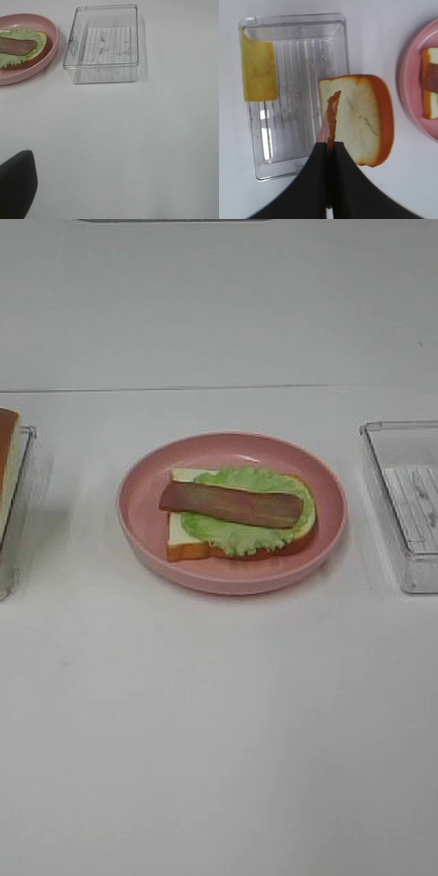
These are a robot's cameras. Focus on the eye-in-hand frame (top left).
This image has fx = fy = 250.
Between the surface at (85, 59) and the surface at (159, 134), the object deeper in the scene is the surface at (85, 59).
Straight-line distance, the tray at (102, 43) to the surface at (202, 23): 22.0 centimetres.
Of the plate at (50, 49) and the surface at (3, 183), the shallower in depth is the surface at (3, 183).
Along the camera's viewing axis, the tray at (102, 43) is 53.0 centimetres out.
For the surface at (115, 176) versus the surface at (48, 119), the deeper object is the surface at (48, 119).
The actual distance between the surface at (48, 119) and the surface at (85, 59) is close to 15.7 centimetres.
